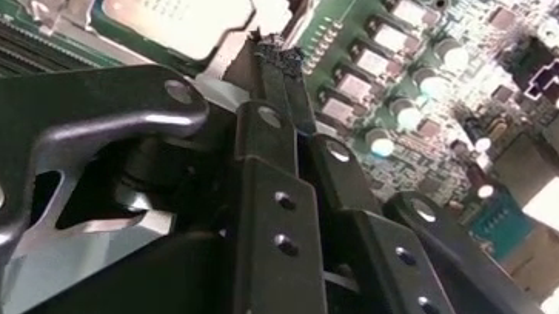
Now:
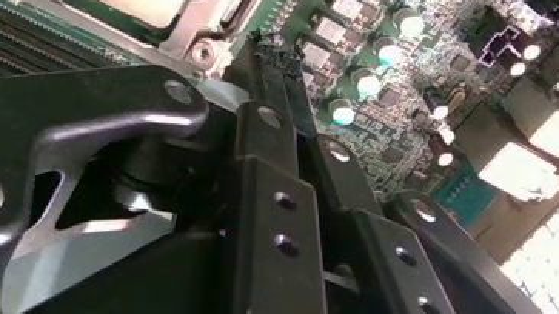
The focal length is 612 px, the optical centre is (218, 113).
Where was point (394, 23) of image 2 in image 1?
[436, 54]
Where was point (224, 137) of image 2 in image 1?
on the gripper
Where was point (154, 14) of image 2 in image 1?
[192, 46]
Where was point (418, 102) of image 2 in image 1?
[457, 133]
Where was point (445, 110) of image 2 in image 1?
[487, 142]
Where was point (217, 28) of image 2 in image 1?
hidden
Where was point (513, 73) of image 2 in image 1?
out of view
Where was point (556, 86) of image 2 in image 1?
out of view
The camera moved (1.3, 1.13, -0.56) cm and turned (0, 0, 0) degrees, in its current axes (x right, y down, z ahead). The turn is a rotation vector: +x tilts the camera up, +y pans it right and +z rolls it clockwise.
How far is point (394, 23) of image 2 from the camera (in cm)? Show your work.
In image 1: (436, 54)
Lens distortion: small
Corrected for the turn = (436, 54) rotated by (0, 0, 0) degrees = (436, 54)
Shift in x = 436 − 394 = 42 px
Pixels from centre = 436 − 218 = 218 px
Depth = (focal length × move right − pixels from centre × move ahead) / shift = (612 × 1.3 − 218 × (-0.56)) / 42 = (795.6 − (-122.08)) / 42 = 917.68 / 42 = 21.8 cm
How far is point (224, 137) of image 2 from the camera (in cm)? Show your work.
In image 1: it moves with the camera, so can't triangulate
Depth ≈ 11.8 cm
